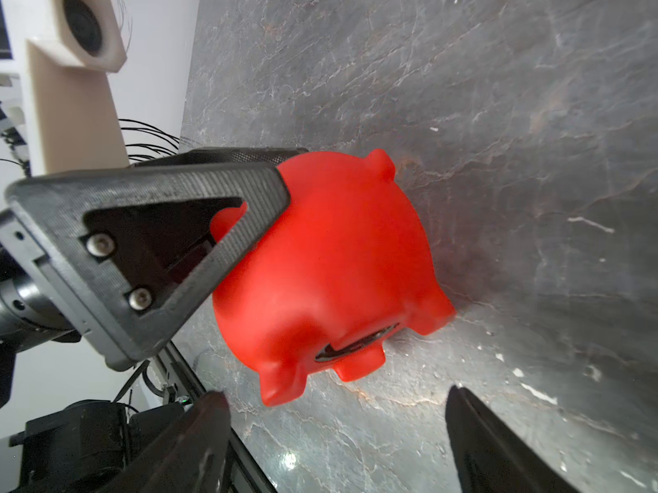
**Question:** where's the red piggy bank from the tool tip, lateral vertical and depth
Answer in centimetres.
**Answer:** Left by 0.2 cm, up by 3.3 cm, forward by 1.9 cm

